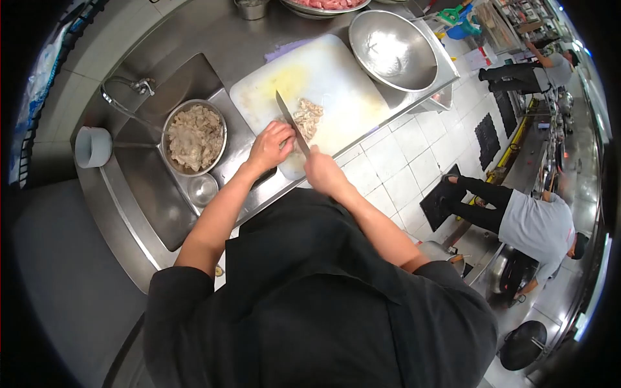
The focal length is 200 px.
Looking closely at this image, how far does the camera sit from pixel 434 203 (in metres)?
1.678

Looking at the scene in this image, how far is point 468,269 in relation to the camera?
98.1 centimetres

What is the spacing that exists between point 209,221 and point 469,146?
2349mm

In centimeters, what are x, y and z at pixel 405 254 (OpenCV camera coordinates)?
(18.6, 13.7, 35.7)

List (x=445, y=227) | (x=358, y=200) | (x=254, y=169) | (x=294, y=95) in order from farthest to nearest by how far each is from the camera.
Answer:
(x=445, y=227), (x=294, y=95), (x=254, y=169), (x=358, y=200)

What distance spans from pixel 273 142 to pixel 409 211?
60.22 inches

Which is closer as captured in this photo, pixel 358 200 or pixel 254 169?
pixel 358 200

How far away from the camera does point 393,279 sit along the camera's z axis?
20.9 cm

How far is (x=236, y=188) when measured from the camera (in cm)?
43.0

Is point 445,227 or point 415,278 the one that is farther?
point 445,227

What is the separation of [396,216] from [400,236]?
4.427ft

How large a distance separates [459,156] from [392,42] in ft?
5.336

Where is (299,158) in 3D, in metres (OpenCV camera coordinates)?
(-0.038, -0.081, 0.552)

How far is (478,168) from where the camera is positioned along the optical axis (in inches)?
66.06

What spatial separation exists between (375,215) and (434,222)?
5.564 ft

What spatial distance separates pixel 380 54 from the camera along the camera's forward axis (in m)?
0.554

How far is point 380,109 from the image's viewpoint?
0.565 metres

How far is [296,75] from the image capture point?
20.27 inches

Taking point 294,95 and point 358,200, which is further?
point 294,95

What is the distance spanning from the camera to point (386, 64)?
1.865ft

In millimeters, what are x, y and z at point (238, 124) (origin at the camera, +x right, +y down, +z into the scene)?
(-356, -294, 861)

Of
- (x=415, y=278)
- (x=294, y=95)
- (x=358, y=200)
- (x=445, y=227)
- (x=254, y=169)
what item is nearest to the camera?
(x=415, y=278)

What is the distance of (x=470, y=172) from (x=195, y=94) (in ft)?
7.887
